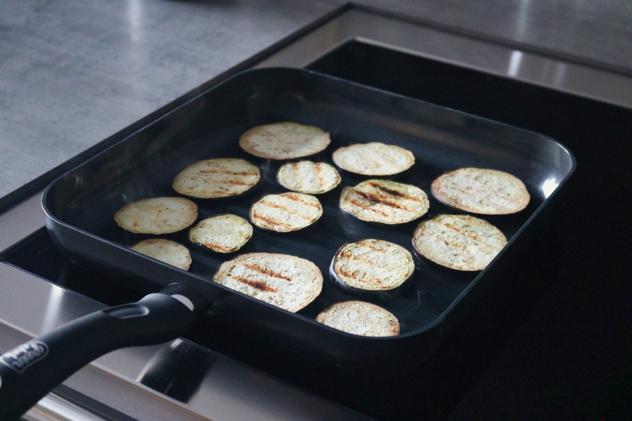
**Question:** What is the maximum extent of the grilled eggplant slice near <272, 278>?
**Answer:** Approximately 0.063 m.

